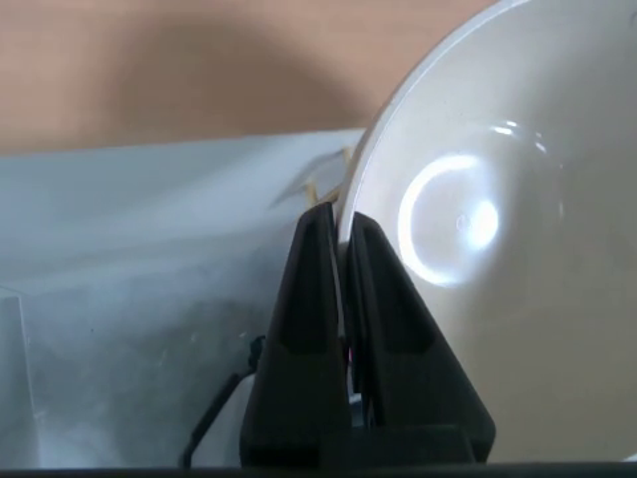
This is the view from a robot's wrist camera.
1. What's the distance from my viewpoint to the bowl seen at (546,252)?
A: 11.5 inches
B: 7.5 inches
B
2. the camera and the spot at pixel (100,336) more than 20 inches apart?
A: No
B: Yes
B
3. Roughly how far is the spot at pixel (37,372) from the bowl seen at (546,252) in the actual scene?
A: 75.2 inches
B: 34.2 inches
B
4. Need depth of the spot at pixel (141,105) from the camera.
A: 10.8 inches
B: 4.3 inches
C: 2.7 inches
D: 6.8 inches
D
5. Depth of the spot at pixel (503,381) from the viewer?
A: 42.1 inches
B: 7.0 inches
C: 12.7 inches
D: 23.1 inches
B
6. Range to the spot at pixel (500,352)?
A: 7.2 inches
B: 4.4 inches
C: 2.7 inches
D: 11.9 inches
A
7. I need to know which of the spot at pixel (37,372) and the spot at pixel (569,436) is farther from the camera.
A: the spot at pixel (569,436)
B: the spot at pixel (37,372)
B
